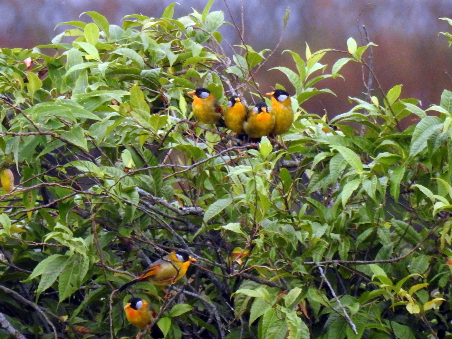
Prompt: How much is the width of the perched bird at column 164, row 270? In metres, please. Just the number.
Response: 0.06

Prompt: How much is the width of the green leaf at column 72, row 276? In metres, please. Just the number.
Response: 0.04

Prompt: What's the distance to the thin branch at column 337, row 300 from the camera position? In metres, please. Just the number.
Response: 1.43

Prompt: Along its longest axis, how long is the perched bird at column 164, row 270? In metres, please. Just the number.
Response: 0.17

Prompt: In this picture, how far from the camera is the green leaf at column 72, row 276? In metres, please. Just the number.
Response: 1.56

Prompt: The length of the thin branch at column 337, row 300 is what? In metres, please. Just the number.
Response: 0.14

